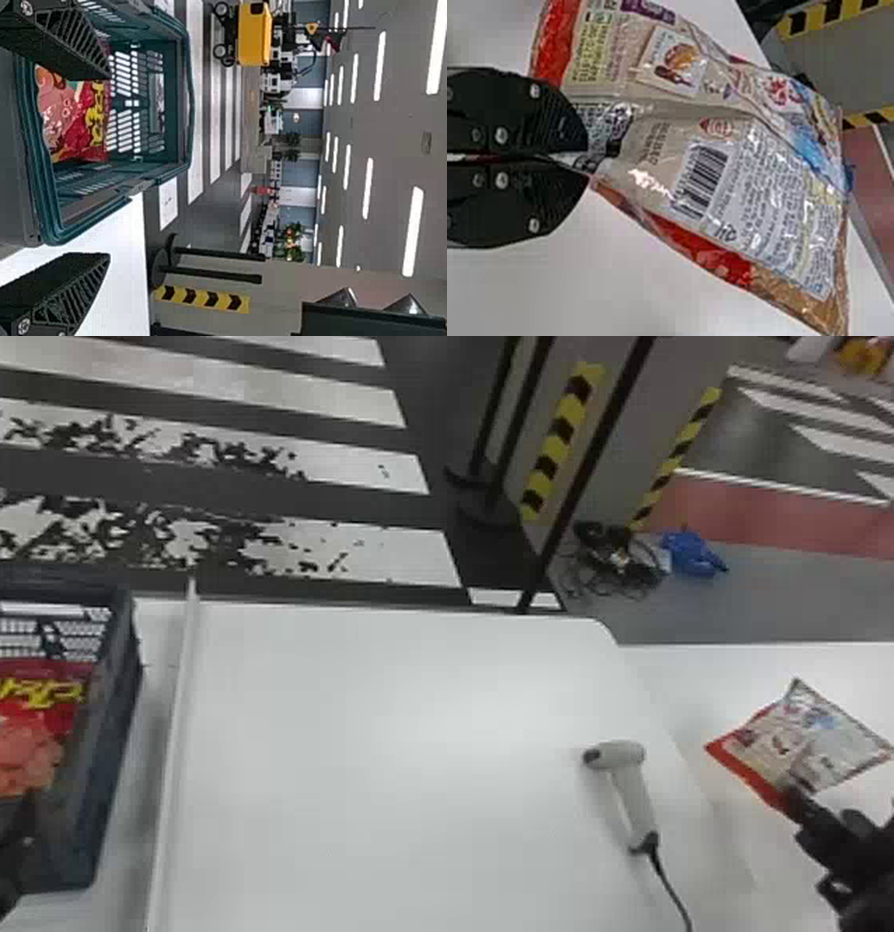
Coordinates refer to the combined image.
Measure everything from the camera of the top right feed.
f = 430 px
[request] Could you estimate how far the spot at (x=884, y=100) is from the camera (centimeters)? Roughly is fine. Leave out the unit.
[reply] 212
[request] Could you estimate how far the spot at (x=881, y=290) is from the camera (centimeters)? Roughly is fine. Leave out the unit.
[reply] 79
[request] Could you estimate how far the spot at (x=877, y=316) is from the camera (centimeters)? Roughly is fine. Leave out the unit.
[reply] 75
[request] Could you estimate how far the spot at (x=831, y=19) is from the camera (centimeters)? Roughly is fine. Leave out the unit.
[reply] 201
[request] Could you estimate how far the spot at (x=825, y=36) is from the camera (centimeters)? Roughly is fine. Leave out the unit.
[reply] 208
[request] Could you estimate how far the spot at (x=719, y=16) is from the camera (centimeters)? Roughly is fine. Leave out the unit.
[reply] 49
